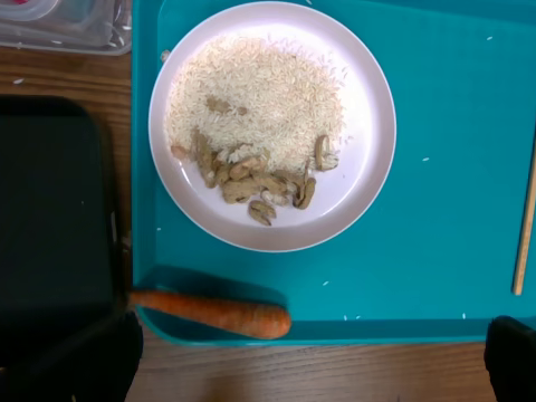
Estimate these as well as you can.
How deep is the teal plastic tray at pixel (407, 280) relative to the fingertips, in the gripper's pointing direction? Use a full sentence.
Answer: Measured along the approach axis, the fingertips are short of the teal plastic tray at pixel (407, 280) by 195 millimeters.
What is the fingertip distance to the round white plate at pixel (285, 22)? Use a full sentence.
Answer: The round white plate at pixel (285, 22) sits 242 millimeters from the gripper's fingertips.
Is the teal plastic tray at pixel (407, 280) further left than the gripper is? True or false?
Answer: false
